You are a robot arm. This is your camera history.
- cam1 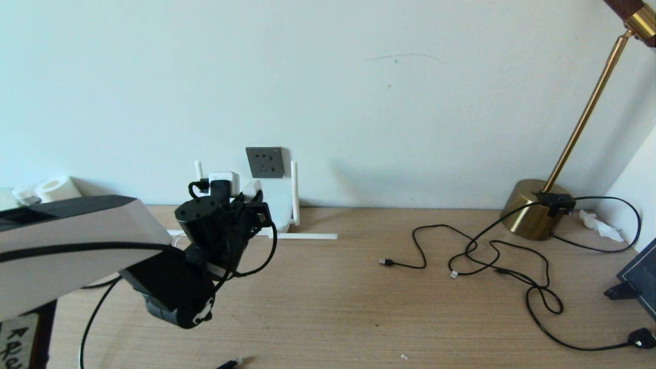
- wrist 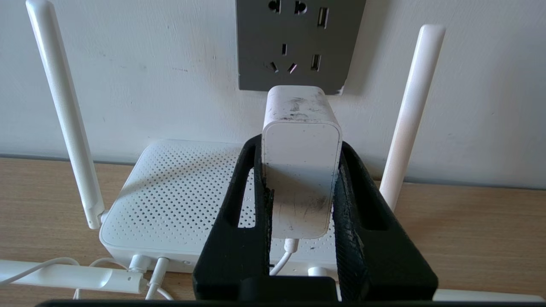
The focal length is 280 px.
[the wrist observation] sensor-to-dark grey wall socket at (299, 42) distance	0.207m
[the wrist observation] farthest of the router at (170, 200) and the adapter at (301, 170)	the router
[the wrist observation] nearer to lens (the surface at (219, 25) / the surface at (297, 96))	the surface at (297, 96)
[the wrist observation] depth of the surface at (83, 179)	0.205m
